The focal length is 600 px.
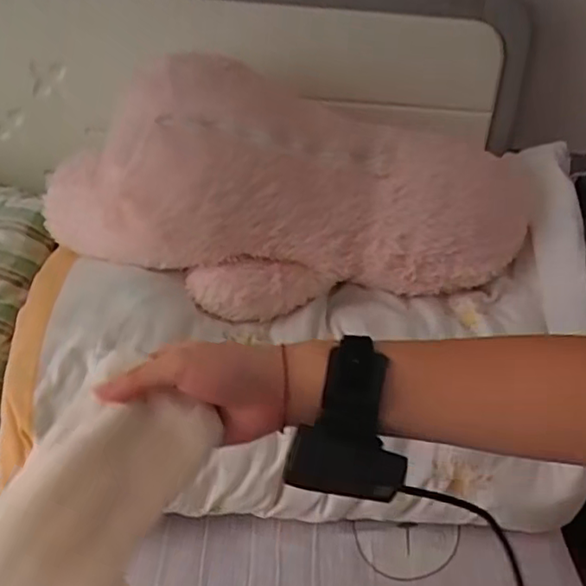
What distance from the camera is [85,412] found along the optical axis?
364 millimetres

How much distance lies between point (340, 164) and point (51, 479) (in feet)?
1.994

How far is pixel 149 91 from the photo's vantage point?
776 millimetres

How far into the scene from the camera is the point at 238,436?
395 mm

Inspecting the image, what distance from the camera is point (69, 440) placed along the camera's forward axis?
1.151ft

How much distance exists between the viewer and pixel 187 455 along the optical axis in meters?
0.367

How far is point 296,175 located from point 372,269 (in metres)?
0.178

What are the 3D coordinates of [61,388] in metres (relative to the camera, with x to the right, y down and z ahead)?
(-0.275, 0.113, 0.714)

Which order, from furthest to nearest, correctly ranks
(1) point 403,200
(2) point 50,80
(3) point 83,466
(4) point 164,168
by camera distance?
(2) point 50,80 → (1) point 403,200 → (4) point 164,168 → (3) point 83,466

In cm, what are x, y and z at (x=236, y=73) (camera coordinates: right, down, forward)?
(-8.0, -31.2, 85.2)

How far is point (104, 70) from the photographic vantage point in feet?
3.340

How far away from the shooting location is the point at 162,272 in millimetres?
805

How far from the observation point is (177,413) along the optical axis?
372mm

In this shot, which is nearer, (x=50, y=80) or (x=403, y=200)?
(x=403, y=200)

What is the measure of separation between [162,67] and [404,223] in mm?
386

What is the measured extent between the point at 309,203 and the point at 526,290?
367 mm

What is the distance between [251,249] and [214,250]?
0.161 ft

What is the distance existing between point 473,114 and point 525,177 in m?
0.189

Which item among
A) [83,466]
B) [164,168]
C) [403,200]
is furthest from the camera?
[403,200]

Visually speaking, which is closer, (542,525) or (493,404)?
(493,404)

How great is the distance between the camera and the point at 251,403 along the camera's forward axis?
0.384 meters

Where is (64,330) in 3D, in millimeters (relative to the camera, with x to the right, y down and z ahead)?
(-281, 46, 740)

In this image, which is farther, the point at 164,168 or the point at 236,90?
the point at 236,90
